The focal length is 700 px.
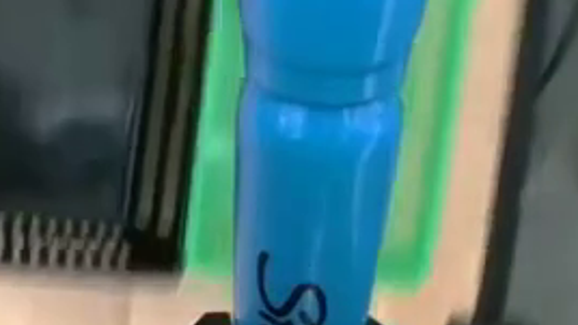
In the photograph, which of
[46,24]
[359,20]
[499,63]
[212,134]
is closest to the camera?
[359,20]

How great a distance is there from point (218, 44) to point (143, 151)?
0.070m

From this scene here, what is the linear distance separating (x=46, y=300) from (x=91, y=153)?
69 millimetres

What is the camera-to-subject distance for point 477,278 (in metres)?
0.396

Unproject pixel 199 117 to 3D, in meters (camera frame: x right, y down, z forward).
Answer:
(-0.035, -0.017, 0.269)

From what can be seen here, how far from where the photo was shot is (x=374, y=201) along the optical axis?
0.072 m

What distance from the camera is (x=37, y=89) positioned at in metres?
0.293

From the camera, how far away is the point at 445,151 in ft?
1.032

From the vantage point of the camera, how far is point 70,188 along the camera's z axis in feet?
0.981

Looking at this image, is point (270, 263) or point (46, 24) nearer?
point (270, 263)

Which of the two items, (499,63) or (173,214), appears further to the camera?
(499,63)

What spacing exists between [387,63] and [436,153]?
0.840ft

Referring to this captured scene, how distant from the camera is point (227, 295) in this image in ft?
1.097

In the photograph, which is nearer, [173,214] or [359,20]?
[359,20]

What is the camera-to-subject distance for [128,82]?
0.308 metres

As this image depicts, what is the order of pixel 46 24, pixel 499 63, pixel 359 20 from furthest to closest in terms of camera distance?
pixel 499 63
pixel 46 24
pixel 359 20

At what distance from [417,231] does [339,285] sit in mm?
250

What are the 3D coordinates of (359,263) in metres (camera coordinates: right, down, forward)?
(0.007, 0.011, 0.075)

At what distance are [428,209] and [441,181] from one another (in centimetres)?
1.4

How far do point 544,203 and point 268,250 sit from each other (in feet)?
1.211

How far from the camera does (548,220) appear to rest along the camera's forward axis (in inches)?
16.30

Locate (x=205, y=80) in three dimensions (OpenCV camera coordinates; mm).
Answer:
(-32, -30, 267)

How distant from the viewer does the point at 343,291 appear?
7.5cm
